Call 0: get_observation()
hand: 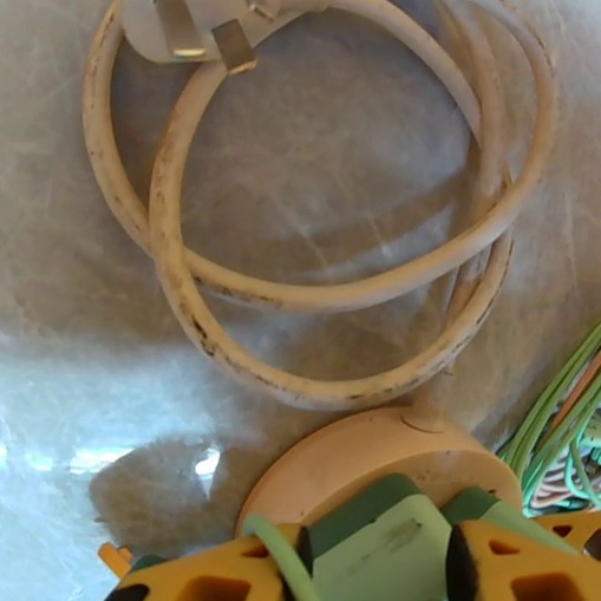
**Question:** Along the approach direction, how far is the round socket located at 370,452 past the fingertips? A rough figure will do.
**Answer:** 4 cm

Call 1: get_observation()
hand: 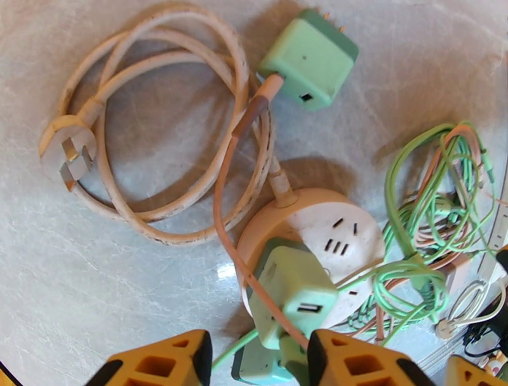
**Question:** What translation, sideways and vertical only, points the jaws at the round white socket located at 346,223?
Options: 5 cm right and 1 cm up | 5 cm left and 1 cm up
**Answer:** 5 cm right and 1 cm up

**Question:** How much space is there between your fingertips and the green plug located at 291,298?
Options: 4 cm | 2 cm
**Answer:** 2 cm

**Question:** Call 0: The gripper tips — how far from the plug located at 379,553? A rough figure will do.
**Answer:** 2 cm

